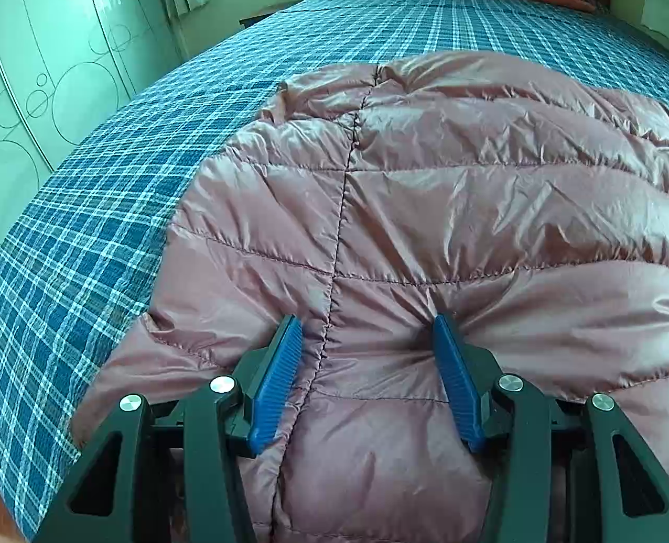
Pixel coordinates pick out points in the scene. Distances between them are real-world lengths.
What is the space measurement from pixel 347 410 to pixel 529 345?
6.9 centimetres

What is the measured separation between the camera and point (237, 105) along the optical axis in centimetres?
30.1

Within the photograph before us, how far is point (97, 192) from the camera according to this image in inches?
10.24

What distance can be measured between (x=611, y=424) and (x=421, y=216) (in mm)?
105

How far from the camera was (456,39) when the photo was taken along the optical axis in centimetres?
37.9

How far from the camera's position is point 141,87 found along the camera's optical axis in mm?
1579

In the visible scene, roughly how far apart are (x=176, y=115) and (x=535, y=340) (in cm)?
40.5

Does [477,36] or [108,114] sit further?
[108,114]

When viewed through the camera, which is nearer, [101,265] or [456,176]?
[456,176]

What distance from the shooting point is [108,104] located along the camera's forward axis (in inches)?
54.82

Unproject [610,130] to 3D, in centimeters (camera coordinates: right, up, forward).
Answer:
(16.4, 8.2, 12.7)

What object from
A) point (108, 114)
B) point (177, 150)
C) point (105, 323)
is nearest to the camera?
point (105, 323)

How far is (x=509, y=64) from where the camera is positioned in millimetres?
168

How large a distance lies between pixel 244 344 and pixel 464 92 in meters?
0.18

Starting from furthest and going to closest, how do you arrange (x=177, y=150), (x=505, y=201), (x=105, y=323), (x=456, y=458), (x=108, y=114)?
(x=108, y=114)
(x=177, y=150)
(x=105, y=323)
(x=505, y=201)
(x=456, y=458)

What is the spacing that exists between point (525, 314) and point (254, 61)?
48.6 centimetres

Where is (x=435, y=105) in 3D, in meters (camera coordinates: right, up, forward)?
(0.056, 0.094, 0.159)

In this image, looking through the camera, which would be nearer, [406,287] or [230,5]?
[406,287]

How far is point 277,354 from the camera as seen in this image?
0.10 metres

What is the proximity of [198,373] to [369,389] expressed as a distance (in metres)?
0.06

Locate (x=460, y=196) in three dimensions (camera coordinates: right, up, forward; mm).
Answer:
(53, 32, 128)

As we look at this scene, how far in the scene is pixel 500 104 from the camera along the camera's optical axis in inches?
5.81

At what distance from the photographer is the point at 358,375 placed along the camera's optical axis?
0.11m
